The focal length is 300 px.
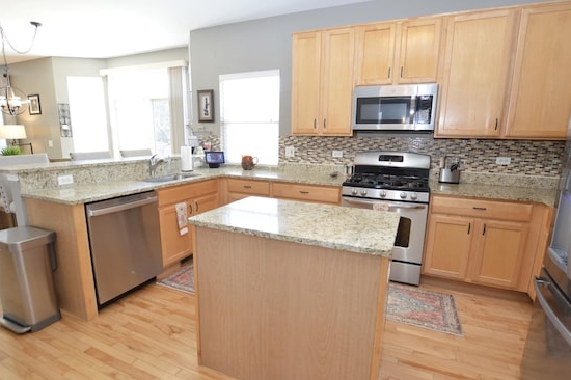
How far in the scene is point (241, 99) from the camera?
402 centimetres

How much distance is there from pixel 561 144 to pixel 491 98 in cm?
83

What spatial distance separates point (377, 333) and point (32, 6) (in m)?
4.71

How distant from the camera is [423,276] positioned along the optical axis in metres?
2.90

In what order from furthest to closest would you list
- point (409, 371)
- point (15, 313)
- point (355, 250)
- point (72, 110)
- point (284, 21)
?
point (72, 110), point (284, 21), point (15, 313), point (409, 371), point (355, 250)

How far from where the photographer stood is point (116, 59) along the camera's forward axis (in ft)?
18.3

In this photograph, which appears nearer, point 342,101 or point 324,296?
point 324,296

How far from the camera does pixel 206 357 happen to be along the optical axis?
173cm

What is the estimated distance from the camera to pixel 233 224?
145cm

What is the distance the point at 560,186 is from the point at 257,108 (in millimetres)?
3157

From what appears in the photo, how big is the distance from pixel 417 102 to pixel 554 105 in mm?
1021

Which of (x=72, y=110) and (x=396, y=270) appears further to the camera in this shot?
(x=72, y=110)

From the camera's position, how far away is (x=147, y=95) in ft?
17.3

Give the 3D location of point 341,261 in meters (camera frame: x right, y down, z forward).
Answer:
(0.24, 0.31, 1.30)

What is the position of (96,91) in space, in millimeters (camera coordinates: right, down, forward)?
(-3704, -1913, 5811)

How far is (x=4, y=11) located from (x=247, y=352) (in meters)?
4.69

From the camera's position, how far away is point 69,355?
184cm

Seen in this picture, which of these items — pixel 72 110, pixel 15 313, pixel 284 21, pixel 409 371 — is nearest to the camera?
pixel 409 371

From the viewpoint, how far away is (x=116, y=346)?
1.93 m

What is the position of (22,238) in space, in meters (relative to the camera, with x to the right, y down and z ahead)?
(-1.80, 0.33, 2.01)

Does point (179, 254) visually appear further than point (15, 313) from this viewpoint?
Yes

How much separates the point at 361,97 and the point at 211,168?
211 centimetres

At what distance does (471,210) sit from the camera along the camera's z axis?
2522 mm
